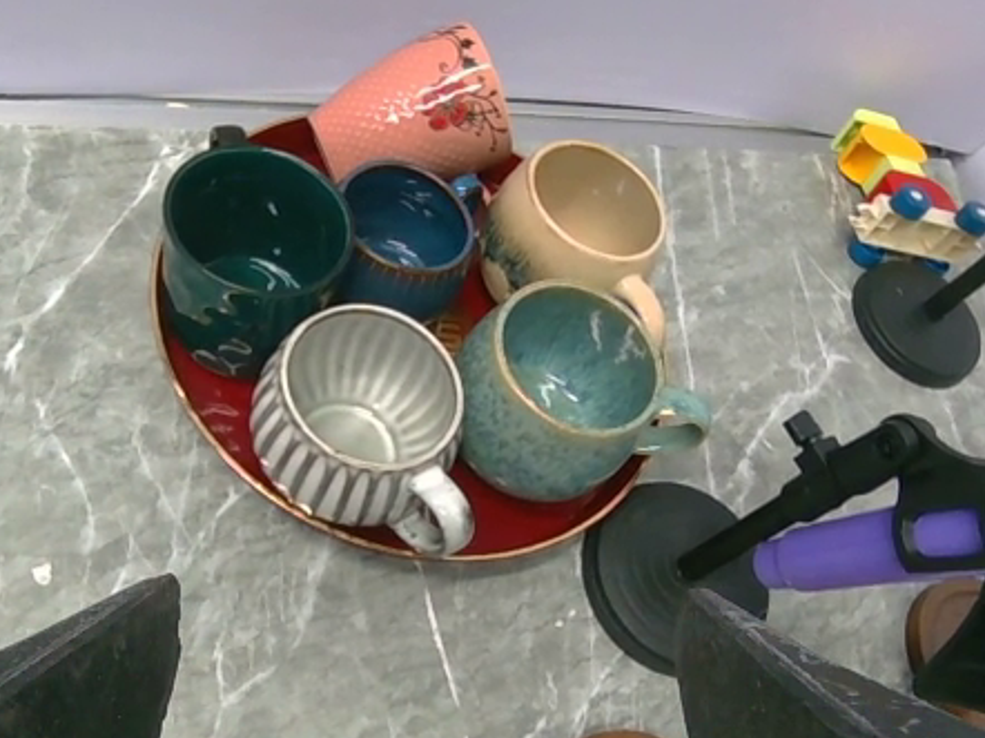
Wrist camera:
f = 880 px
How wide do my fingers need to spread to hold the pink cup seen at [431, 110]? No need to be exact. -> 0.07 m.
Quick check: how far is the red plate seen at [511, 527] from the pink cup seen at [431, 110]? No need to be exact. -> 0.23 m.
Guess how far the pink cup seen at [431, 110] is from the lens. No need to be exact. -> 0.48 m.
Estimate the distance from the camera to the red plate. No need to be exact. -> 0.47 m.
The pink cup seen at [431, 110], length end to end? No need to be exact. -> 0.11 m.
